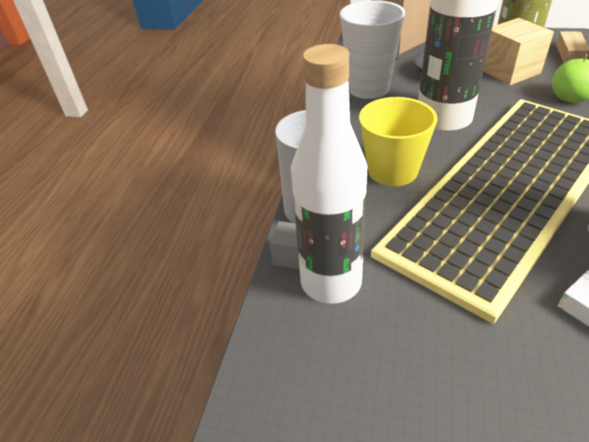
Need depth of the surface at column 280, row 211 from the camera. Answer in cm.
Answer:
55.1 cm
Tell me the distance between the camera and the keyboard seen at column 494, row 210. Answer in cm.
Answer:
50.8 cm
From this vantage point, how far off is the cup seen at column 396, row 152? Answer in cm.
Answer:
52.5 cm
Find the difference in distance from the camera, the block seen at column 572, row 46 versus the surface at column 478, row 276. Answer in cm.
Answer:
30.7 cm
Is the surface at column 581, row 300 nearer the camera than the surface at column 530, row 181, or is it the reverse?
Answer:
The surface at column 581, row 300
Estimate the distance from the camera to the surface at column 431, row 253. Answer in cm.
Answer:
46.9 cm
